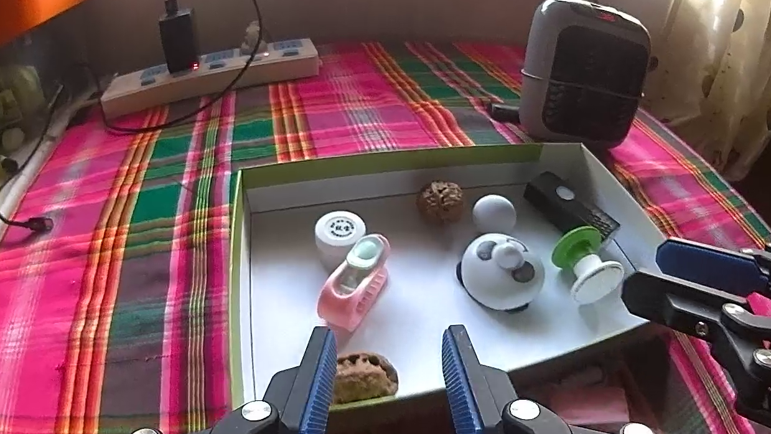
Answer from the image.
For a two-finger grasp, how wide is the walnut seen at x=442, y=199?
2.8 centimetres.
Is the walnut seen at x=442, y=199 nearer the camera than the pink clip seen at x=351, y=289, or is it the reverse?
The pink clip.
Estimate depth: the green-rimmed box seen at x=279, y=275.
20.0 centimetres.
